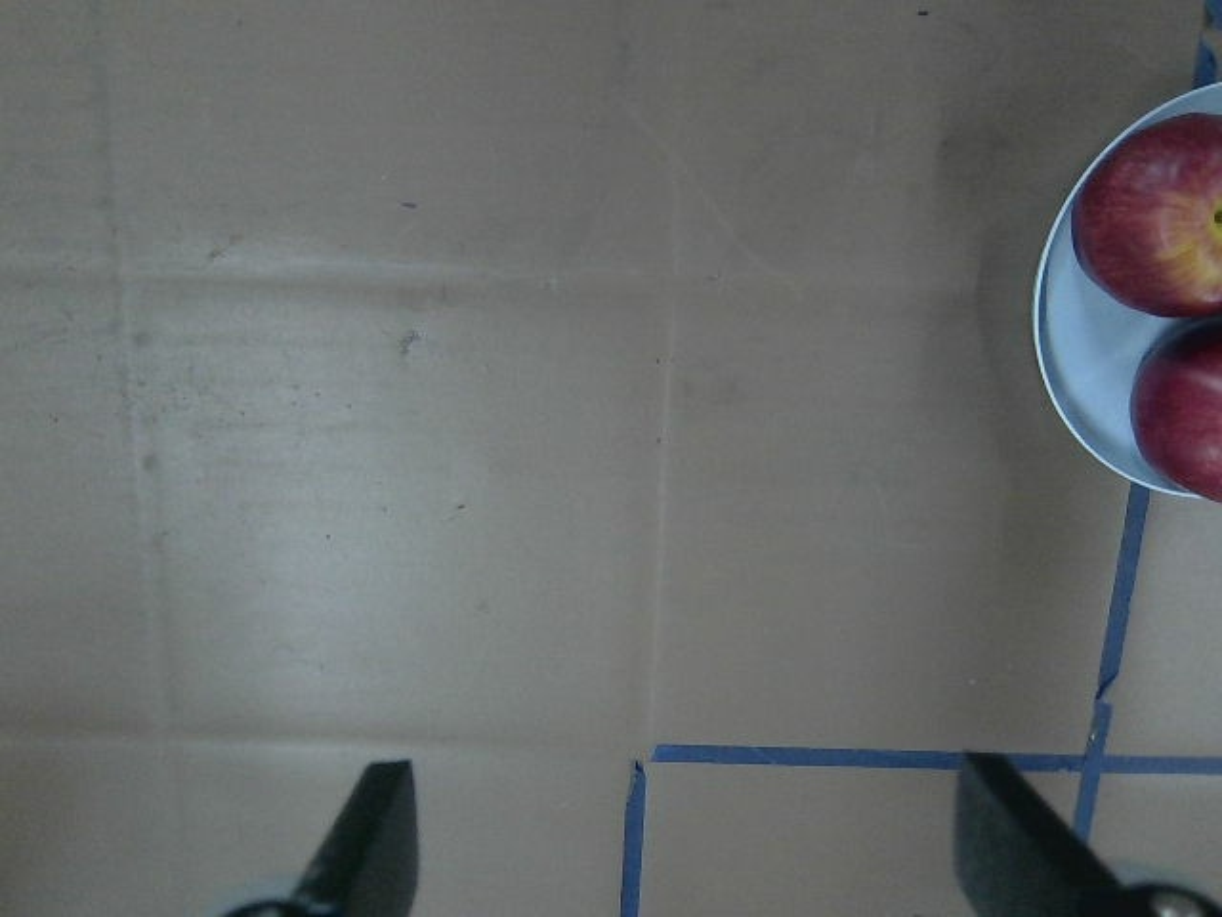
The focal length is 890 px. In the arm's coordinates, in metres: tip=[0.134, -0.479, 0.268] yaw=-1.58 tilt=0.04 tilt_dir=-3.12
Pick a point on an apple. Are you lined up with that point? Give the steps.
Apple: pixel (1148, 209)
Spot straight below the gripper: (640, 492)
Error right in the picture ≈ 0.194 m
Error up in the picture ≈ 0.119 m
Picture right, in the arm's axes = (cos(yaw), sin(yaw)) = (cos(-1.58), sin(-1.58)) = (-0.009, -1.000)
Picture up, in the arm's axes = (-sin(yaw), cos(yaw)) = (1.000, -0.009)
Move = error right × picture right + error up × picture up = 0.194 × (-0.009, -1.000) + 0.119 × (1.000, -0.009) = (0.117, -0.195) m
Target = tip + move = (0.134, -0.479) + (0.117, -0.195) = (0.251, -0.674) m
Distance to move = √(0.117² + (-0.195)²) = 0.227 m
Lined up (within 0.02 m)? 0.227 ≥ 0.02, so no
